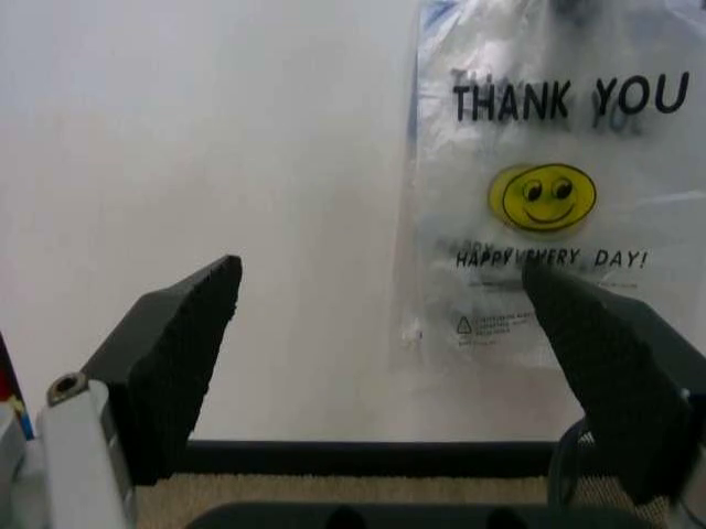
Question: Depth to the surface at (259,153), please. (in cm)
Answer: 45.9 cm

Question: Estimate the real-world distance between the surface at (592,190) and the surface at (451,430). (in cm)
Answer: 32.8 cm

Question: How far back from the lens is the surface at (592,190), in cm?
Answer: 43.1 cm

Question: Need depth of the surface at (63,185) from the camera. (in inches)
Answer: 18.7 in

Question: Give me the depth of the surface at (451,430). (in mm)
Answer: 573 mm

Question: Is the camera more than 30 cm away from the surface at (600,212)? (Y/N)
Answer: Y

